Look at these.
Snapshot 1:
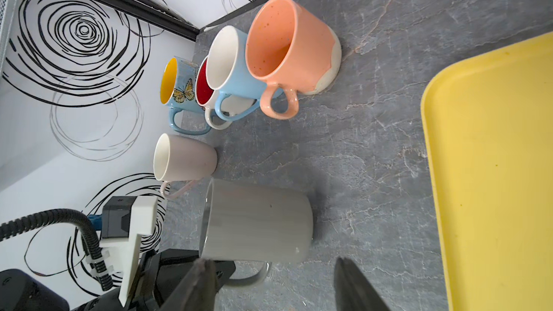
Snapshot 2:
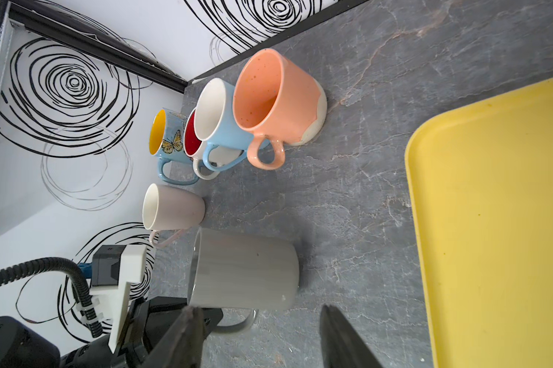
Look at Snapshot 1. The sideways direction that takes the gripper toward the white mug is left.
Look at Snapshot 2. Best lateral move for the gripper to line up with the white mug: left.
